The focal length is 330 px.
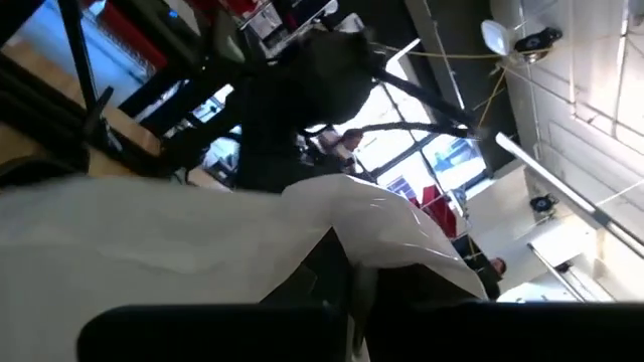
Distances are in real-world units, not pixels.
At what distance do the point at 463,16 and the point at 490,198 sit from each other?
8.433 ft

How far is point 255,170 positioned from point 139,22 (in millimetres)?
846

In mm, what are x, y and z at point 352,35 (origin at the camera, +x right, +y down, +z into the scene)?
(24, -116, 258)

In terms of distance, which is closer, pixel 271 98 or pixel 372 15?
pixel 271 98

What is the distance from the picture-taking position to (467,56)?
4.00 meters

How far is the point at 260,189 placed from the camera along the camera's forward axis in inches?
10.13

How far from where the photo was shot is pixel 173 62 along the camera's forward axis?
0.94 m

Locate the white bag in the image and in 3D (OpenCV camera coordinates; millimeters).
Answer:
[351,226], at (9, 14, 97)

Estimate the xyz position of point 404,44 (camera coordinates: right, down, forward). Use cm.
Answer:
(95.0, -157.7, 374.7)

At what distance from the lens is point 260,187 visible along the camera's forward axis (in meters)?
0.26

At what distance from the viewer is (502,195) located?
479.4 cm

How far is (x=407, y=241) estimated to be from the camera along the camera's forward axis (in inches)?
3.38

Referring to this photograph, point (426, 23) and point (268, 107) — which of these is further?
point (426, 23)

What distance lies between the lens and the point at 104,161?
0.66m

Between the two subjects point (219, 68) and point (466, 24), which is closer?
point (219, 68)

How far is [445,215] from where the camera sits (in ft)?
16.05

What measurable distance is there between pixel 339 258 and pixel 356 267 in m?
0.01

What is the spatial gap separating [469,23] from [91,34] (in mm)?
3775
